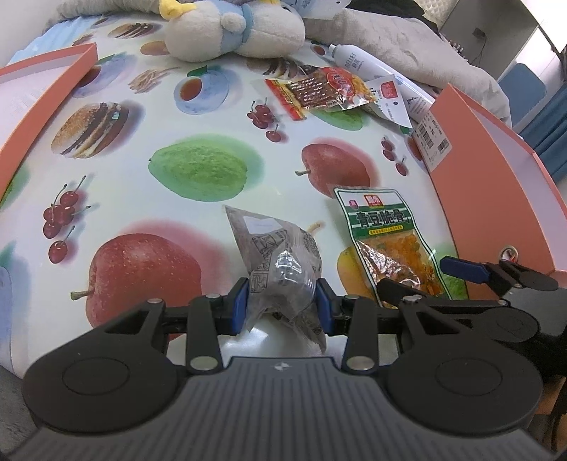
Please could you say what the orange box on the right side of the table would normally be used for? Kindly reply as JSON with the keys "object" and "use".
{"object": "orange box", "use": "holding and storing items"}
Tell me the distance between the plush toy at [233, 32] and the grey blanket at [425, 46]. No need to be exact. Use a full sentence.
The grey blanket at [425, 46] lies at a distance from the plush toy at [233, 32] of about 0.59 m.
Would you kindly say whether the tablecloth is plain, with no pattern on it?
No, the tablecloth is printed with pictures of food.
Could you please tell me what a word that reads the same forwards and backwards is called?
A word that reads the same forwards and backwards is called a palindrome.
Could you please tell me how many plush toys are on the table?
One plush toy
